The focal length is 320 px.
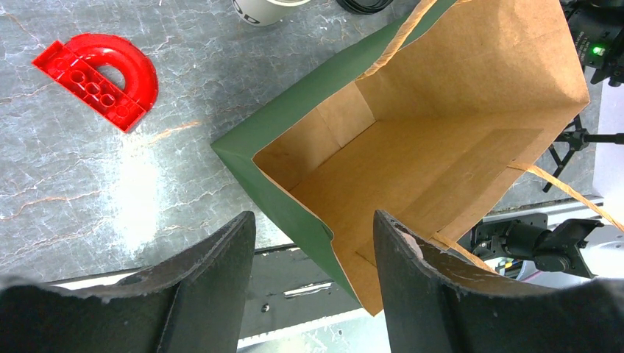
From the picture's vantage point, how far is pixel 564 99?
22.4 centimetres

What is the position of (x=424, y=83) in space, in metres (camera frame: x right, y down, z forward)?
(0.110, -0.097, 0.326)

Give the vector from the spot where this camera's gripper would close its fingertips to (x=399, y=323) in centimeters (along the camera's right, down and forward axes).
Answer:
(2.8, 2.8, -4.8)

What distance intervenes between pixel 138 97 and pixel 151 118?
0.086 feet

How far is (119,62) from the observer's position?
33.0 cm

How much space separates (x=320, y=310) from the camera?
0.46 m

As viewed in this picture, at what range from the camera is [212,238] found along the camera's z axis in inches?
4.24

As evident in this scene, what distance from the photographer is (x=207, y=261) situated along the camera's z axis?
88 millimetres

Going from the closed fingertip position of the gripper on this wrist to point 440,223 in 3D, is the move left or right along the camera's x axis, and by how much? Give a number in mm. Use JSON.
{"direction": "right", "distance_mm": 80}

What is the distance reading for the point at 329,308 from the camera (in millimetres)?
470

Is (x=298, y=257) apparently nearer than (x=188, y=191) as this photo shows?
No

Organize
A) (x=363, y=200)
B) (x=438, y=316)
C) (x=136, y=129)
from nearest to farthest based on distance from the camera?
1. (x=438, y=316)
2. (x=363, y=200)
3. (x=136, y=129)

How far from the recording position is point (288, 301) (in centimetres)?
44.4

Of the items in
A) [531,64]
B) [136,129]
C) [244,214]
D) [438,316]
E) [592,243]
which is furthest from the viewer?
[592,243]

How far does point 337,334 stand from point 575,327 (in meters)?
0.50

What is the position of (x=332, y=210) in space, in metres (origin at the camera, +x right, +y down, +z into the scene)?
(0.014, 0.031, 0.298)

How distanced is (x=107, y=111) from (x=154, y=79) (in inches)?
2.32

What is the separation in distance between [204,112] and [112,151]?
0.350ft

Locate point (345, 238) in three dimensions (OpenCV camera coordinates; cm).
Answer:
(2.2, 4.7, 24.7)

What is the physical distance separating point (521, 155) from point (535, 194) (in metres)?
0.52

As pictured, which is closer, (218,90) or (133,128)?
(133,128)

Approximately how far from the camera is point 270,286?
432 millimetres

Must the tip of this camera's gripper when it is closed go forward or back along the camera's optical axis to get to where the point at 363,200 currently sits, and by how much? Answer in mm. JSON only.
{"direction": "forward", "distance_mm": 130}

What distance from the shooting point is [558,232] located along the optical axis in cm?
50.0

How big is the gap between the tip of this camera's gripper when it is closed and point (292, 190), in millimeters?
276

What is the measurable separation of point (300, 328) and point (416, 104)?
0.34 m

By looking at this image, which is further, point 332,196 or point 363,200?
point 332,196
